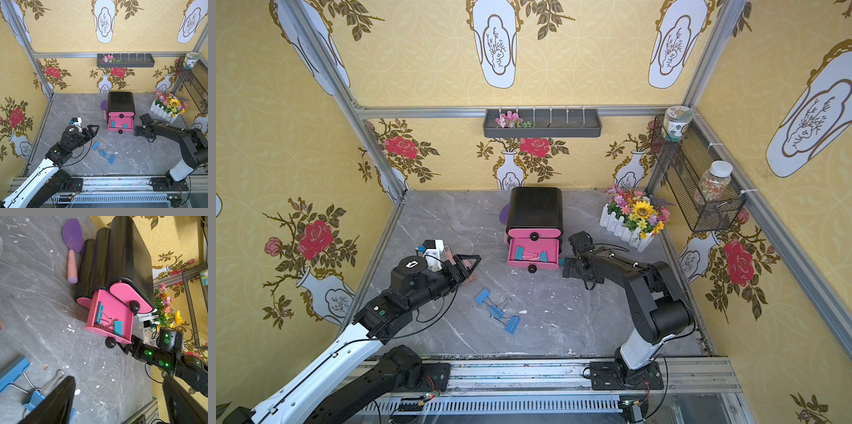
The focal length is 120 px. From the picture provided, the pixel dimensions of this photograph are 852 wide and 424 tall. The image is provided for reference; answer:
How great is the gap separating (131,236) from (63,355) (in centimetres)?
32.2

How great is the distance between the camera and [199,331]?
0.624 meters

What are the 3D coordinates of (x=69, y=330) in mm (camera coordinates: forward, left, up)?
(321, 88, -25)

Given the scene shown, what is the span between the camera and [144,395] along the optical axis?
1.920ft

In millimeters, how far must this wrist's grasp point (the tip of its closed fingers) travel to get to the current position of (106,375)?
327

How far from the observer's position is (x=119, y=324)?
33.2cm

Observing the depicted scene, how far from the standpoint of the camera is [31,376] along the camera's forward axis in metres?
0.245

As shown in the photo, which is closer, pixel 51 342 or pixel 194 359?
pixel 51 342

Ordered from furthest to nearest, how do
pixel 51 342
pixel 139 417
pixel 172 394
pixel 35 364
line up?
pixel 139 417 > pixel 51 342 > pixel 35 364 > pixel 172 394

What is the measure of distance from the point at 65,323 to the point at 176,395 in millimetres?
288

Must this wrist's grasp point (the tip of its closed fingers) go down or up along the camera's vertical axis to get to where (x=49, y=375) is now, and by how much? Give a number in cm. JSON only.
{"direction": "down", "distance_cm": 6.3}

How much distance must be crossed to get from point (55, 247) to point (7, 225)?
0.096 metres

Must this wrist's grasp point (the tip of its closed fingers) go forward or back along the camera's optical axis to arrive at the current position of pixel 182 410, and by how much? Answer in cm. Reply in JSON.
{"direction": "back", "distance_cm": 3.5}

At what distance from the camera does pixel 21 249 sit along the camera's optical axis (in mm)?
266

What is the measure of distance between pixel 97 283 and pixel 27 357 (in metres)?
0.203

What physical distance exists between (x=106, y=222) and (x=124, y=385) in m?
0.656

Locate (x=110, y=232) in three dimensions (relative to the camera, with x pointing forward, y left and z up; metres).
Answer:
(0.314, -0.020, 0.226)

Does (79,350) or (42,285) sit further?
(79,350)

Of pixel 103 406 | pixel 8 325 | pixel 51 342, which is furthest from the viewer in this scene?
pixel 103 406

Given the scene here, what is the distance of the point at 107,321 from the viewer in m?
0.311

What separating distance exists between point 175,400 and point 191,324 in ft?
2.538

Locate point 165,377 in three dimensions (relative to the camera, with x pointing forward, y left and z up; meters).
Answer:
(0.090, -0.050, -0.044)

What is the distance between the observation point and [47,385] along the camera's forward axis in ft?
0.859

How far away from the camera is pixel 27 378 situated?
24.0cm

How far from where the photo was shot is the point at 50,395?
82mm

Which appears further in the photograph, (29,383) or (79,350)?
(79,350)

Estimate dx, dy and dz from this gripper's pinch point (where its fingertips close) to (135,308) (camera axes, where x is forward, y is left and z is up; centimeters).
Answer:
(19.3, -7.1, 7.7)
